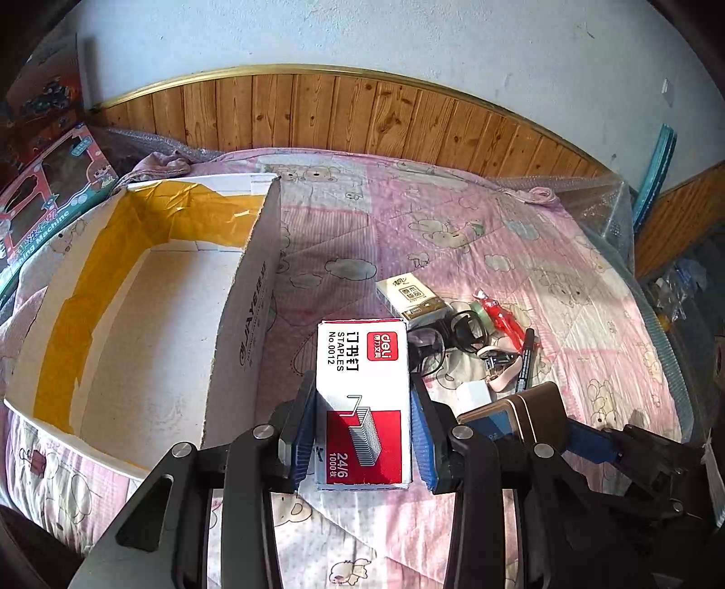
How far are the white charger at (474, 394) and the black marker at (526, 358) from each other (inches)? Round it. Straight line: 4 in.
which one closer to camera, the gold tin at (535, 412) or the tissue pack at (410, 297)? Pretty sure it's the gold tin.
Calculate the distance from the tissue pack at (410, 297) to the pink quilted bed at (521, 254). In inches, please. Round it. The distance is about 13 in.
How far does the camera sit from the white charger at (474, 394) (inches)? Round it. 11 in from the camera.
